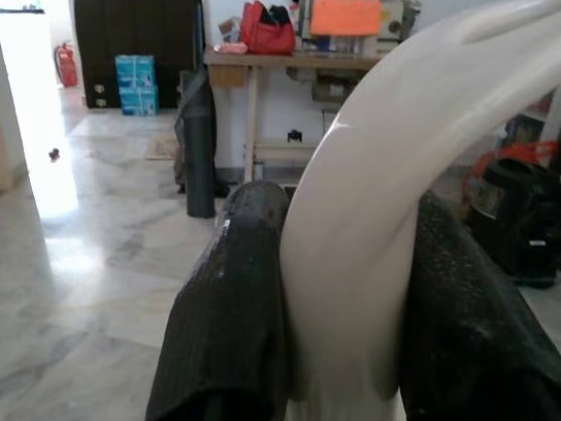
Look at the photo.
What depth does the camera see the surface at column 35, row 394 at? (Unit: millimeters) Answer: The depth is 972 mm.
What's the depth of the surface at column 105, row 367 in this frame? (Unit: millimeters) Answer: It's roughly 1053 mm from the lens.
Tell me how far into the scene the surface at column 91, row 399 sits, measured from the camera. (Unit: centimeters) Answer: About 97 cm.
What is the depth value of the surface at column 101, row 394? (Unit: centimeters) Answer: Looks like 99 cm.
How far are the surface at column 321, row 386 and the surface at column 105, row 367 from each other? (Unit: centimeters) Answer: 114 cm or so.
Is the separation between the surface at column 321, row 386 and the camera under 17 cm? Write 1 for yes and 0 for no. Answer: 1
